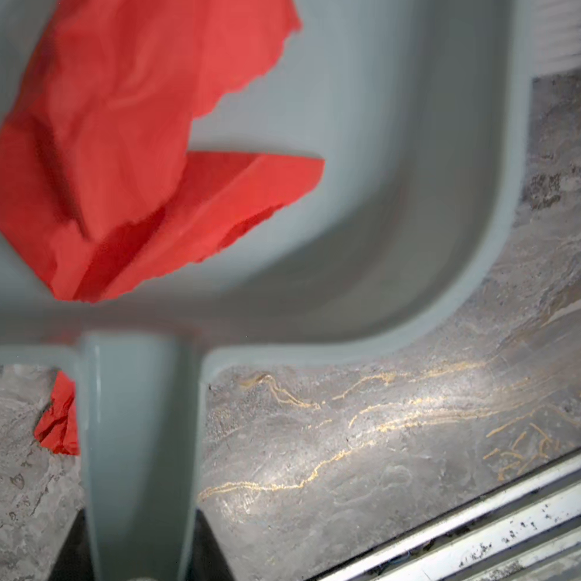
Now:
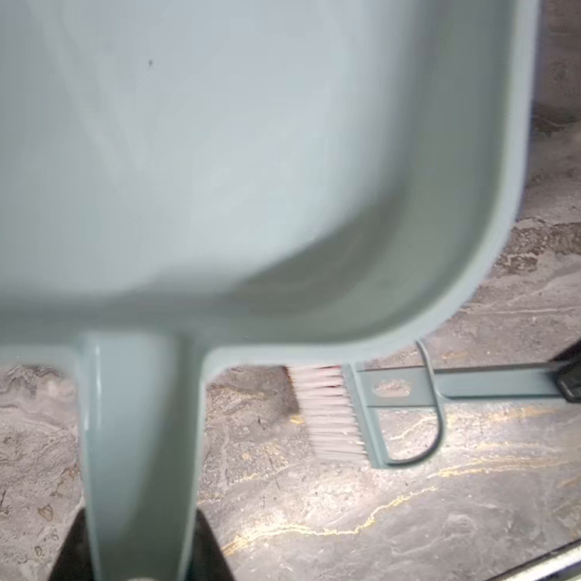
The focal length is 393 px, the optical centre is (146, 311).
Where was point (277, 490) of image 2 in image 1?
[227, 451]
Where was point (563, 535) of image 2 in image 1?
[492, 480]
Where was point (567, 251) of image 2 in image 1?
hidden
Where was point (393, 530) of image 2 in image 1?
[335, 483]
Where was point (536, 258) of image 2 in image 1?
hidden
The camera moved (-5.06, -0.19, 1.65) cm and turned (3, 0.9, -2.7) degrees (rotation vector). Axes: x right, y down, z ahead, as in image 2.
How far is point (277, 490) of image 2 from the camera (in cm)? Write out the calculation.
In image 1: (227, 451)
Lens distortion: small, but non-square pixels can throw off triangulation
Depth by eye: about 34.4 cm
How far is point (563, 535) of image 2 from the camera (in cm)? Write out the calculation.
In image 1: (492, 480)
Lens distortion: small, but non-square pixels can throw off triangulation
Depth by eye: about 31.0 cm
